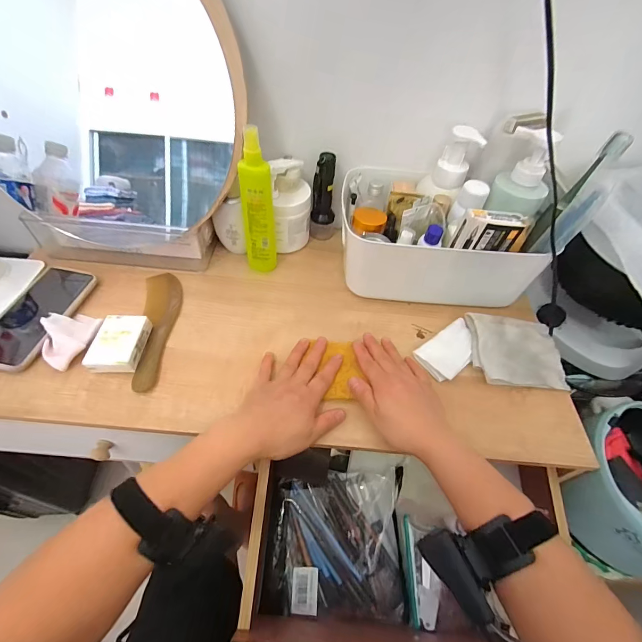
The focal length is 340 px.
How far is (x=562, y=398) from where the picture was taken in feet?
1.447

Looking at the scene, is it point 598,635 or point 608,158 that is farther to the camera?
point 608,158

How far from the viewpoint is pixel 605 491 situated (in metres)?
0.394

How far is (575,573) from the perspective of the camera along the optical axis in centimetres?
25.4

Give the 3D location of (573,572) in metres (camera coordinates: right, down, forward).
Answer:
(0.188, 0.187, 0.255)

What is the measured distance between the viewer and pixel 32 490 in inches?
30.57

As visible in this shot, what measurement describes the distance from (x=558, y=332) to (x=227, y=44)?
655 millimetres

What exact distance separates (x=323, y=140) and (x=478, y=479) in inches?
20.82

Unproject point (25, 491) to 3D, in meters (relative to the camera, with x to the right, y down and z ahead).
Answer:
(-0.656, 0.377, 0.759)

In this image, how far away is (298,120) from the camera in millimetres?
548

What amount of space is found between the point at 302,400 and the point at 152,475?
0.525 ft

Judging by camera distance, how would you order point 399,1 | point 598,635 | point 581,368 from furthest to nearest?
1. point 581,368
2. point 399,1
3. point 598,635

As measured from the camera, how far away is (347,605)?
40.9 centimetres

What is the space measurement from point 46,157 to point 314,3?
0.511 metres

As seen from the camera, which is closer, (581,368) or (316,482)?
(316,482)

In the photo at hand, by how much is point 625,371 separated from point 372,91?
606 millimetres

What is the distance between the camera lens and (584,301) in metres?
0.533

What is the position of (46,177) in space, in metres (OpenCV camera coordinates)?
(-0.479, -0.251, 0.598)

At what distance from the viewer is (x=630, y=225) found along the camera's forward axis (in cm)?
43.1

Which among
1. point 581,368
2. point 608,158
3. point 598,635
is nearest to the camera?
point 598,635

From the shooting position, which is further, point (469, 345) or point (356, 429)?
point (469, 345)

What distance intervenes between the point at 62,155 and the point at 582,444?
924 millimetres

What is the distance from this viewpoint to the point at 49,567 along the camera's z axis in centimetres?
24.3
